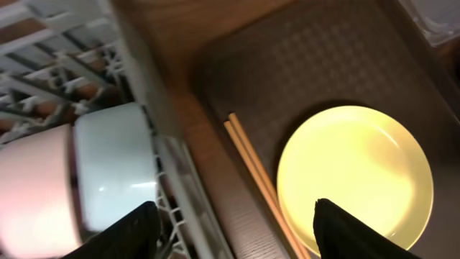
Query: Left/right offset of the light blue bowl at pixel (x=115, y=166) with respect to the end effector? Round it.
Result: 8 centimetres to the left
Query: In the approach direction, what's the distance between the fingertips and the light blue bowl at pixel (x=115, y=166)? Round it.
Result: 7 centimetres
